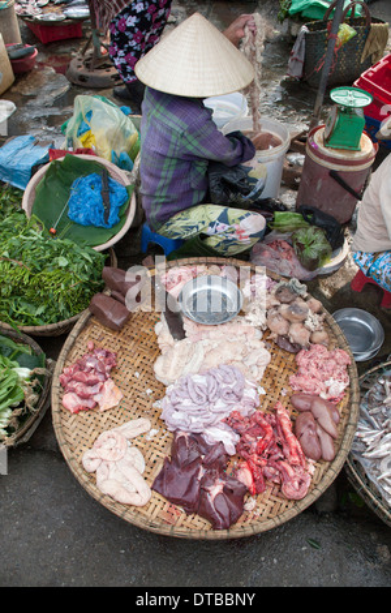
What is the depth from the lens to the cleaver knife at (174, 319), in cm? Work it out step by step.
Opposite edges: (166, 292), (181, 340)
Physical size parallel to the image plane ≈ 36.2 cm
Size in the image = √((181 − 166)² + (340 − 292)²) = 50 px
Focal length ≈ 430 px
Depth = focal length × physical size ÷ size in the image = 430 × 36.2 ÷ 50 = 311.3 cm
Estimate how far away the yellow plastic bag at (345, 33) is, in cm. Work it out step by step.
Opposite edges: (343, 23), (343, 45)
Physical size parallel to the image plane ≈ 30.3 cm
Size in the image = 45 − 23 = 22 px
Depth = focal length × physical size ÷ size in the image = 430 × 30.3 ÷ 22 = 592.2 cm
